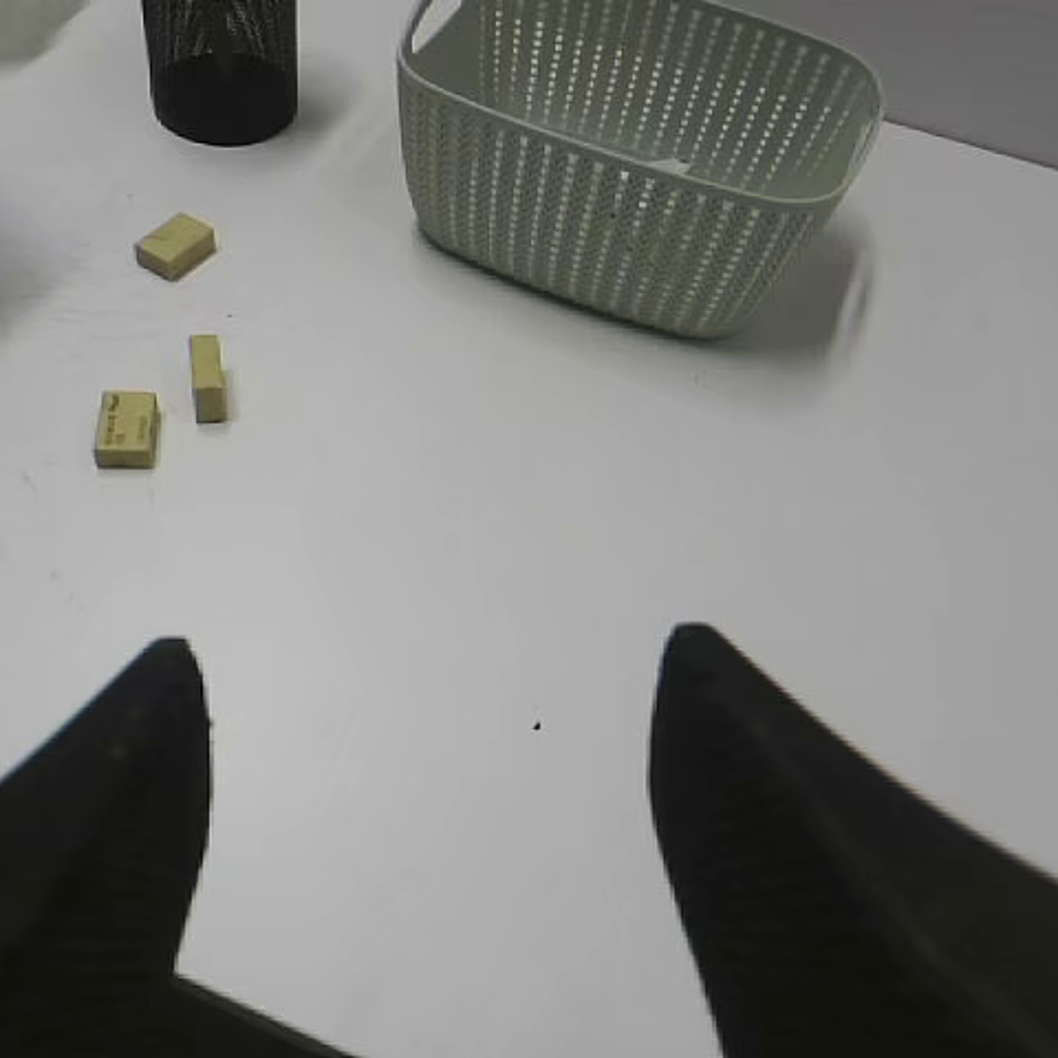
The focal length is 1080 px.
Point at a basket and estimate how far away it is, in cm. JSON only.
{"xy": [642, 166], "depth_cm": 43.3}
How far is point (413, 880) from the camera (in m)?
0.34
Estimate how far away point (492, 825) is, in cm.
34.9
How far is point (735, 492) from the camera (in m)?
0.45
